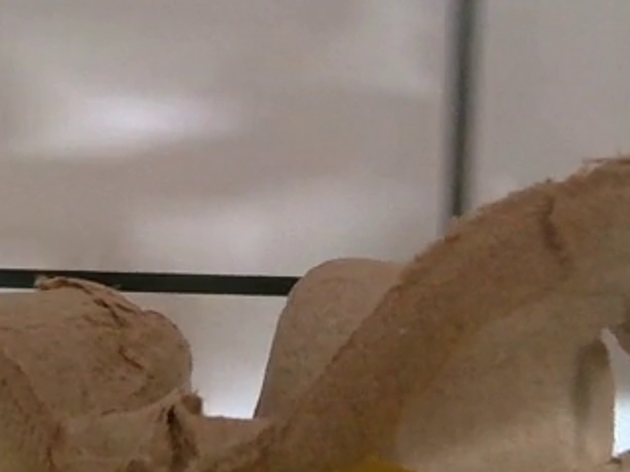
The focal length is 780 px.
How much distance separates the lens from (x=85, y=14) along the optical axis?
14.4 centimetres

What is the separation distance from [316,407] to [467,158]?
9.7cm

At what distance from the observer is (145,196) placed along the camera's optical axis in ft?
0.495

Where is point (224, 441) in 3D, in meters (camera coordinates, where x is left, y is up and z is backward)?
(0.008, -0.018, -0.070)

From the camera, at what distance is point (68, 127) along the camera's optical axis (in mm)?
147

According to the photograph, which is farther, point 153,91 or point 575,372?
point 153,91

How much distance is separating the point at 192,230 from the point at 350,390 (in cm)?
9.0

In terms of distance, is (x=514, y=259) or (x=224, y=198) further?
(x=224, y=198)

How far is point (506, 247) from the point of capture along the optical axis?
70 mm

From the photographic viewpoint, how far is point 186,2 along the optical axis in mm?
146

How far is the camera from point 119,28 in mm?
145

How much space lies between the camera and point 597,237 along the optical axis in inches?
2.94

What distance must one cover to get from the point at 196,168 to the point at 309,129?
0.076 feet

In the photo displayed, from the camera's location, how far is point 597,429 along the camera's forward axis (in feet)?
0.352

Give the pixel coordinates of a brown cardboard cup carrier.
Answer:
[54,360]

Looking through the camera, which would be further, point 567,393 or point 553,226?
point 567,393

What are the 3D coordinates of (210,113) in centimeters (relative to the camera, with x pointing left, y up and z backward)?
(2.0, 2.4, -15.0)

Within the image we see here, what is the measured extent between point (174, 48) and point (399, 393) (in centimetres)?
9.8
